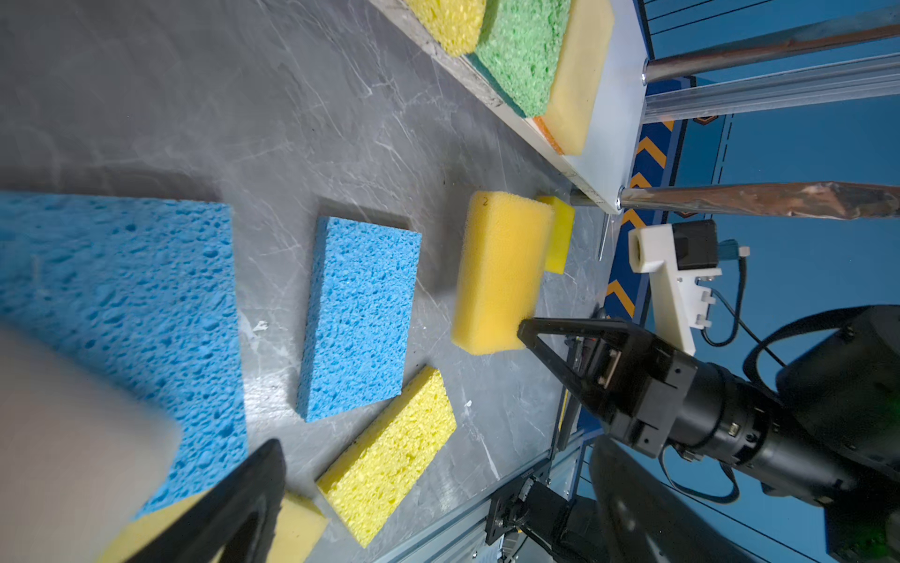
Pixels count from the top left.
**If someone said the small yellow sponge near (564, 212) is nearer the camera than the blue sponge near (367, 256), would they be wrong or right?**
wrong

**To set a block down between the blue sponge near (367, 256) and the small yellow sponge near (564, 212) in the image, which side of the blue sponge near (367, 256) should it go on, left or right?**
right

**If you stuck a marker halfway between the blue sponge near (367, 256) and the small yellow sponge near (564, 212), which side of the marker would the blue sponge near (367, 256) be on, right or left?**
left

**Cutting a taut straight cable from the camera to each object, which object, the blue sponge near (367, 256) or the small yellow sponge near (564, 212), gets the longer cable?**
the small yellow sponge

